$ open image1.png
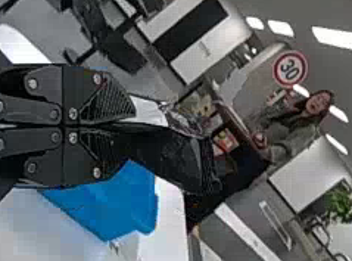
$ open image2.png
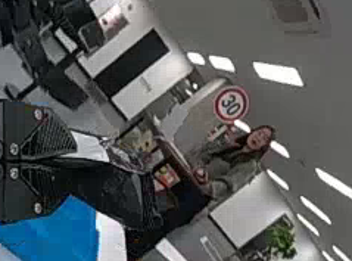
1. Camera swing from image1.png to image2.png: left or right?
right
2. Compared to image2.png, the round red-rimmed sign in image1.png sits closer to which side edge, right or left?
right
